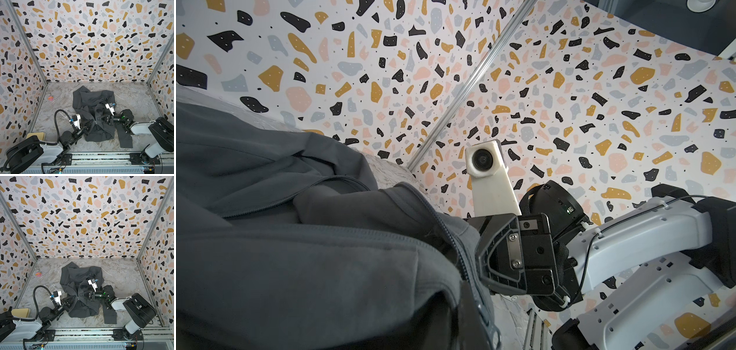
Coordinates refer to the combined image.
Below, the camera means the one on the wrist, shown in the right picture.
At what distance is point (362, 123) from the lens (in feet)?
2.179

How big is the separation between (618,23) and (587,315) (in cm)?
92.0

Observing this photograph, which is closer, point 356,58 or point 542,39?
point 356,58

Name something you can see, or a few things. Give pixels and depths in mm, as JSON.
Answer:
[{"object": "zipper", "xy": [456, 251], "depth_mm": 119}]

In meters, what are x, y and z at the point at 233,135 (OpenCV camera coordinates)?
(-0.276, -0.059, 0.246)

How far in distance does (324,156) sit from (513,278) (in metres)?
0.354

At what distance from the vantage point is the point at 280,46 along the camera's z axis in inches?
16.83

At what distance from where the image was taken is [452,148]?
35.14 inches

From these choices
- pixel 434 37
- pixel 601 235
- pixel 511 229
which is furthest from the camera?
pixel 434 37

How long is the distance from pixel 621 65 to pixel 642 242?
729mm

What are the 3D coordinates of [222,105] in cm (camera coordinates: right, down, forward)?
(-44.7, -14.5, 38.1)

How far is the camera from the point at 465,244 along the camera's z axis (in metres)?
0.127

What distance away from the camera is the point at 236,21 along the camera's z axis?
0.370 meters

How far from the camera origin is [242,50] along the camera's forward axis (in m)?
0.396

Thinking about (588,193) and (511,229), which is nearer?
(511,229)

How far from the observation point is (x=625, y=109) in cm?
67.3

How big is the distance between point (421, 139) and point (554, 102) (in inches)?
22.44

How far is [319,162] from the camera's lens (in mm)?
349
